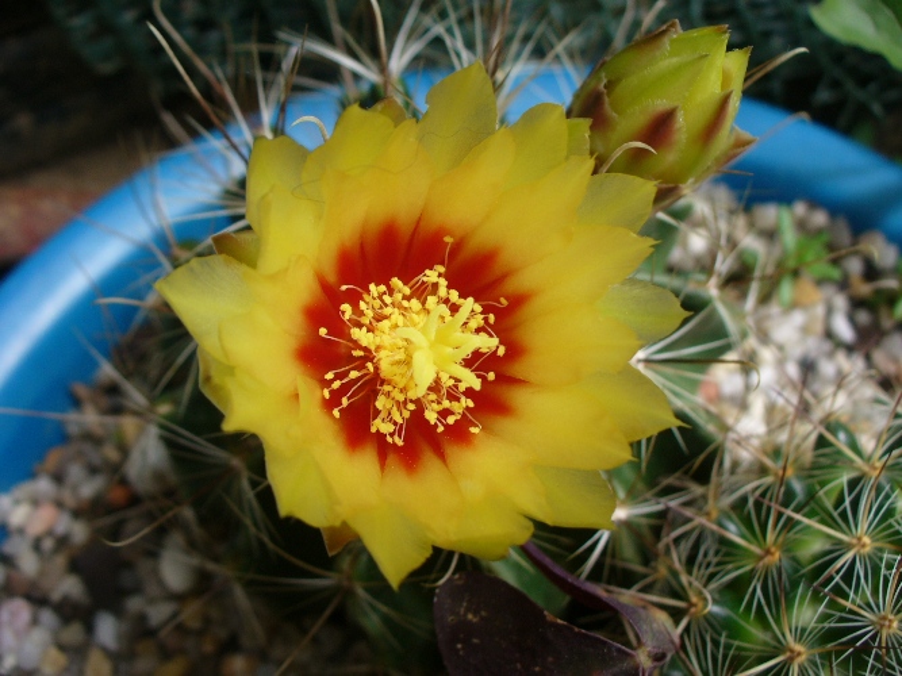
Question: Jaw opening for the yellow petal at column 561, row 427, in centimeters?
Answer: about 1.0 cm

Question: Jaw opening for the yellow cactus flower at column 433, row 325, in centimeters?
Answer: about 5.9 cm

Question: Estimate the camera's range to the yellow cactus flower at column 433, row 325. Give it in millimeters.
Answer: about 183 mm

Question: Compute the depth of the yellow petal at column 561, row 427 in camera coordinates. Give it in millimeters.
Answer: about 175 mm

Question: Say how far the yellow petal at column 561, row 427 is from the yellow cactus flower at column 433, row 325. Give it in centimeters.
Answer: about 2.2 cm

